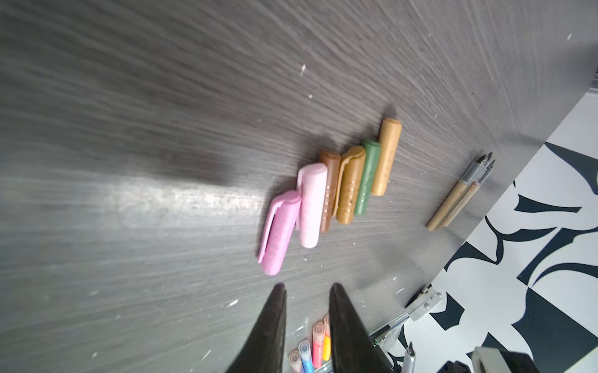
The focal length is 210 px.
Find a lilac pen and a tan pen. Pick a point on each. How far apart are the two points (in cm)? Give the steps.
Lilac pen: at (285, 205), depth ≈ 11.9 cm
Tan pen: at (391, 128), depth ≈ 13.5 cm
Offset across the image ≈ 8.0 cm
Depth offset = 13.5 - 11.9 = 1.6 cm
Straight-line distance = √(offset across the image² + depth offset²) = √(8.0² + 1.6²) = 8.2 cm
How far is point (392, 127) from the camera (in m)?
0.13
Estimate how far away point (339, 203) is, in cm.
15.0
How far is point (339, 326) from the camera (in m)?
0.07
